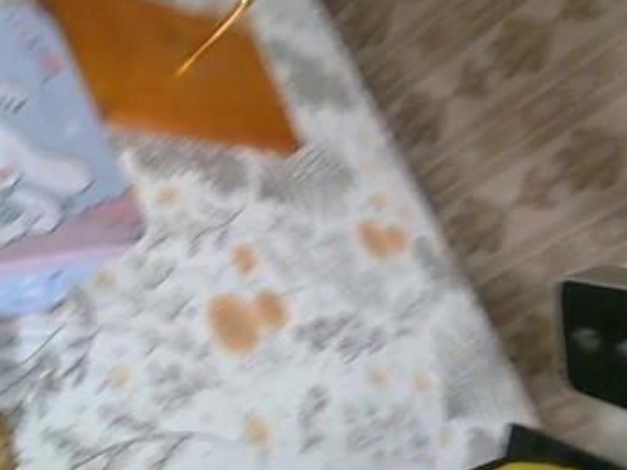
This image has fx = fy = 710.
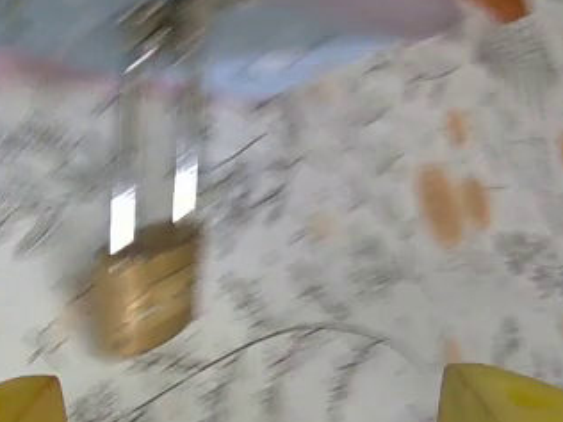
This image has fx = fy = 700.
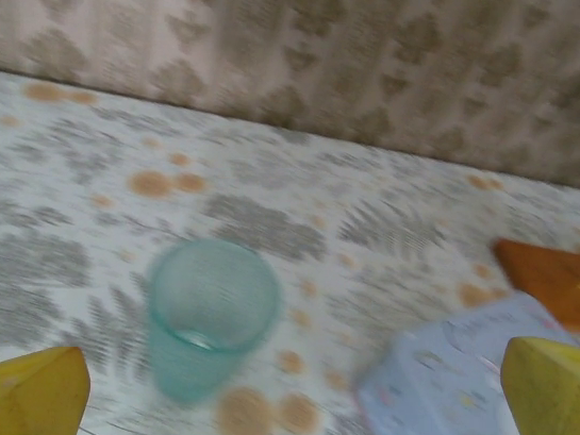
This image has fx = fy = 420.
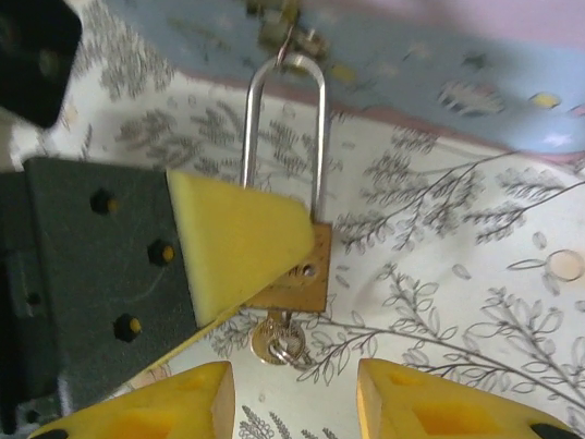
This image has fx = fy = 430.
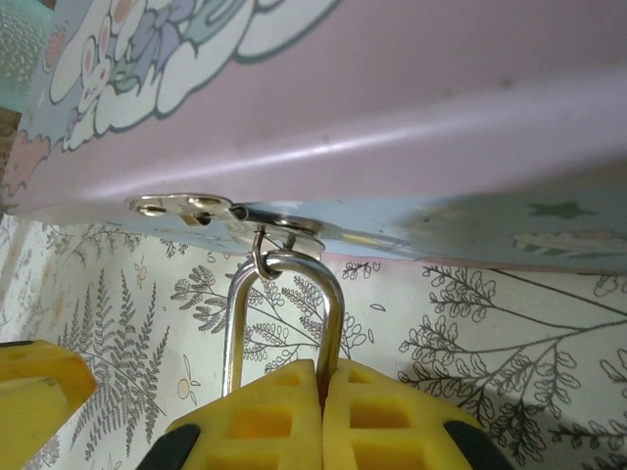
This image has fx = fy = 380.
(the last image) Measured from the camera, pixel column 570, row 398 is 74mm away.
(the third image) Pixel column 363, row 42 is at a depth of 522mm.
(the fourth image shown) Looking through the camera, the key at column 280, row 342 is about 137mm away.
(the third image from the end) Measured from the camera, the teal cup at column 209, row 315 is 274mm away.
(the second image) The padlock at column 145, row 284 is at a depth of 156mm.
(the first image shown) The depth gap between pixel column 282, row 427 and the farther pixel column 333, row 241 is 147mm.
